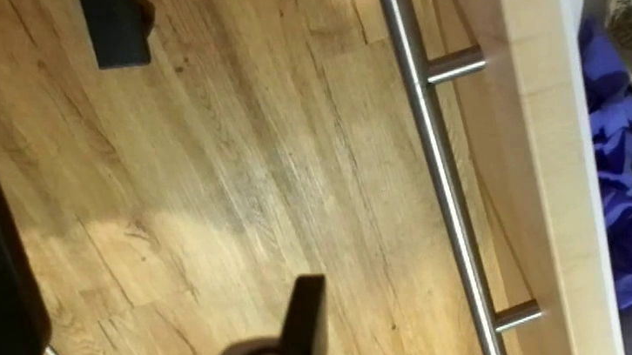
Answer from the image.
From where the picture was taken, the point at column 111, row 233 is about 110.7 cm away.
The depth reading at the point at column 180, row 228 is 111.0 cm.
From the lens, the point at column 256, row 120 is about 104.7 cm away.
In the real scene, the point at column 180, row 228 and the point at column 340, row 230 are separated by 27.4 cm, point to point.
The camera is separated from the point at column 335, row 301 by 117.9 cm.
